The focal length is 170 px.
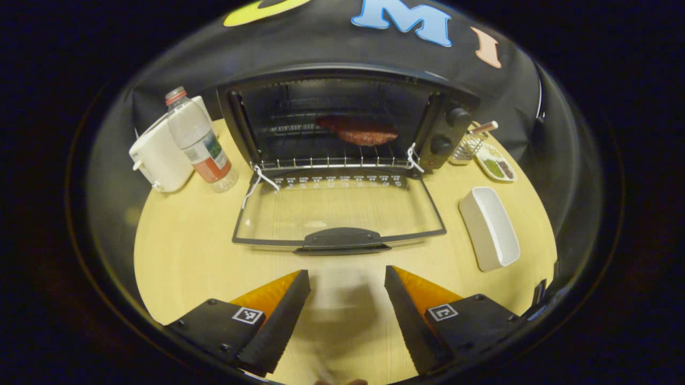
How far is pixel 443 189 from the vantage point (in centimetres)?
27.9

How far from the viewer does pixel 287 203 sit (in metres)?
0.247

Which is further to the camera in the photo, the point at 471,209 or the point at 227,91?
the point at 471,209

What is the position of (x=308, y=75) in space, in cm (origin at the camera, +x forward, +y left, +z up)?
(13.7, 3.7, 14.7)

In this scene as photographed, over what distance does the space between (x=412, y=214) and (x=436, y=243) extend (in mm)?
63

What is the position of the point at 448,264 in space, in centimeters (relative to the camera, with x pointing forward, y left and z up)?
(19.7, -15.4, -11.4)

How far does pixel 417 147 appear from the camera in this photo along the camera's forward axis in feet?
0.780

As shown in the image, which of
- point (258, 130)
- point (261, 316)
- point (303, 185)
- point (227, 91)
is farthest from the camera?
point (303, 185)

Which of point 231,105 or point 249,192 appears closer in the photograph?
point 231,105

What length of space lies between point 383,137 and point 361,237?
16.1 centimetres

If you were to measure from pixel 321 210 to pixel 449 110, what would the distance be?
24.7cm

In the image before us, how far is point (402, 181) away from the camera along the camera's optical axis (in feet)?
0.913

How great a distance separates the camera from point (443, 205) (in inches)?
10.18

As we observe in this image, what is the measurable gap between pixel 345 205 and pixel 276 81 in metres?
0.210

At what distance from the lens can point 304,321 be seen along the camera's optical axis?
0.151m

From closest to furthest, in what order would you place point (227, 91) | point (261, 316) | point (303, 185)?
point (261, 316) < point (227, 91) < point (303, 185)

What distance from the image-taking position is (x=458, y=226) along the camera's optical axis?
235 millimetres

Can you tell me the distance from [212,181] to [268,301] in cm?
24.8

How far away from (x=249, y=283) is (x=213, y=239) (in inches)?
4.01

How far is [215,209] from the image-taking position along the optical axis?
0.774 ft

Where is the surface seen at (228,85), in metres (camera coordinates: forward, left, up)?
(0.123, 0.133, 0.146)

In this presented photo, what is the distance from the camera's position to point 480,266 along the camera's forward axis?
0.185m

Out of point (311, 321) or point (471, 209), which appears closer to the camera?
point (311, 321)
